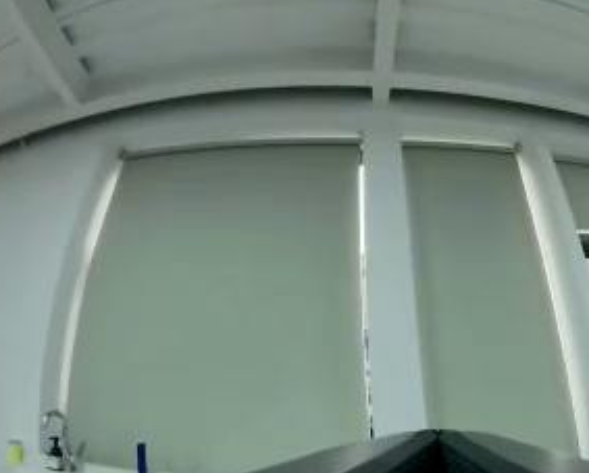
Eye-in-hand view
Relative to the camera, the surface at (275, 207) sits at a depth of 1798 mm.
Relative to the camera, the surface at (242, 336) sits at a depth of 1495 mm.
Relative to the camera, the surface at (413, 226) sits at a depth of 1586 mm.
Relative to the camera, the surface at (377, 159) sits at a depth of 1669 mm.
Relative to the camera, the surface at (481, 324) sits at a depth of 1265 mm.
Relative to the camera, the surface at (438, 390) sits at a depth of 1179 mm.
